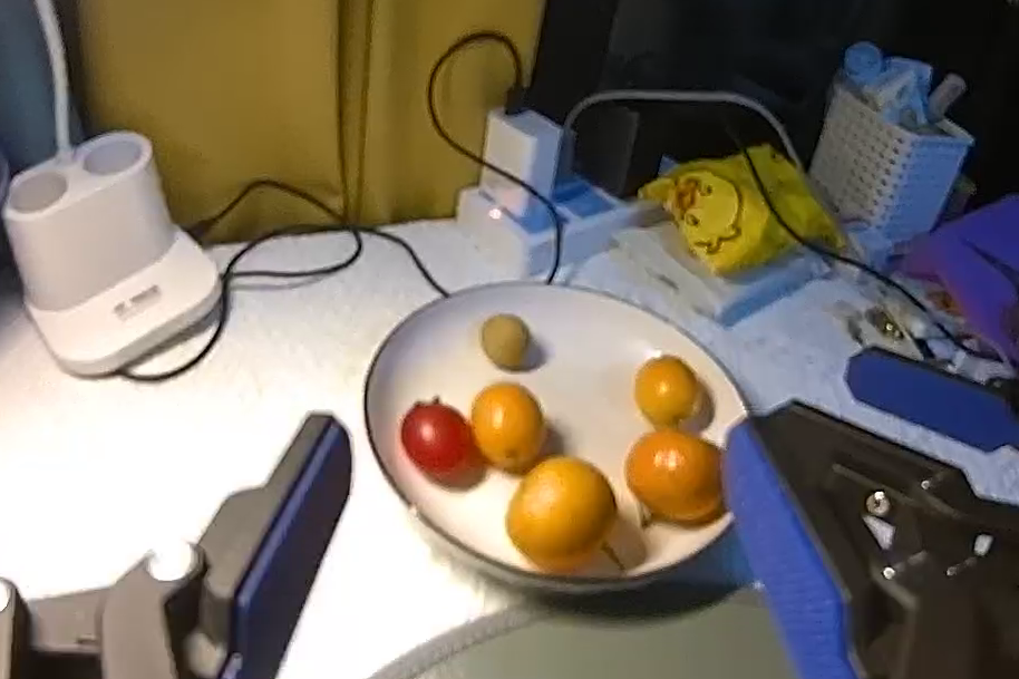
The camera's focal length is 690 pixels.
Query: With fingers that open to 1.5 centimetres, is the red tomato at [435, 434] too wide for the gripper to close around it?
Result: yes
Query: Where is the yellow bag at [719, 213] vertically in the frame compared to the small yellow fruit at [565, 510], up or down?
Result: up
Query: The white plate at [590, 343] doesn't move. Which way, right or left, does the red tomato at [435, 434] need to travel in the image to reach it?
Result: right
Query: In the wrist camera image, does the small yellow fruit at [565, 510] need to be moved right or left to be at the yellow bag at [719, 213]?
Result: right
